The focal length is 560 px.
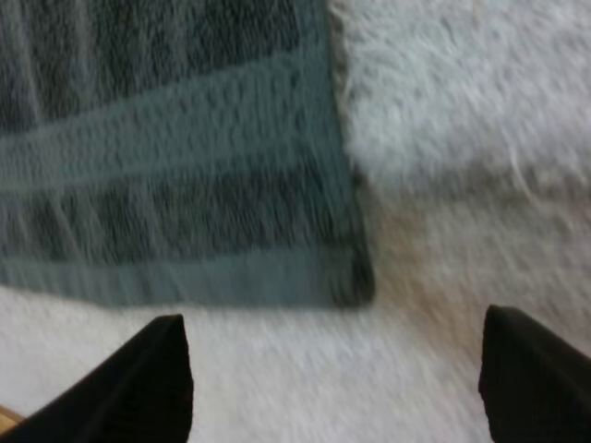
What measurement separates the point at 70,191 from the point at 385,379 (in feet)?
0.470

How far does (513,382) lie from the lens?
0.100m

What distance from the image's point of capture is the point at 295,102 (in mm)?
144

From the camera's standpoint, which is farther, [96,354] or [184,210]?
[96,354]

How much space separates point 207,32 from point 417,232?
0.080m

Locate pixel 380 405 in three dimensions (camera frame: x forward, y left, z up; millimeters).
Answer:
(153, -21, -48)

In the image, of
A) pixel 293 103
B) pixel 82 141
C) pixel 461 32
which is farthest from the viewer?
pixel 82 141

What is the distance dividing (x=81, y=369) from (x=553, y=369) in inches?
8.91

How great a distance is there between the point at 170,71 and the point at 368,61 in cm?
6.8

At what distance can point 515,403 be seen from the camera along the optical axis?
100 millimetres

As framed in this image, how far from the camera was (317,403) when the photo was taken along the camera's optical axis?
0.168 metres

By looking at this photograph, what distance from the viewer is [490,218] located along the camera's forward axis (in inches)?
4.70

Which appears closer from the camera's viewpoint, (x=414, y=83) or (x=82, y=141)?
(x=414, y=83)

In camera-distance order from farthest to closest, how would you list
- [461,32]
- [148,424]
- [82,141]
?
[82,141]
[461,32]
[148,424]

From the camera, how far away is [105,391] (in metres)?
0.079

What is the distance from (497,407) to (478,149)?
0.052 m

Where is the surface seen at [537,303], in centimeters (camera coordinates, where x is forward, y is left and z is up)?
(11.8, -4.9, -1.5)

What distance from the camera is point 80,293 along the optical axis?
0.238 meters

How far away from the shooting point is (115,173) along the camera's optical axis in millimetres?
199

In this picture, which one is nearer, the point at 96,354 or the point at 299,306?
the point at 299,306

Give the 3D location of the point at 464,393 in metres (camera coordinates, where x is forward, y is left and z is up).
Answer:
(0.134, -0.039, -0.039)

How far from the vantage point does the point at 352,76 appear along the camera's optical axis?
132mm
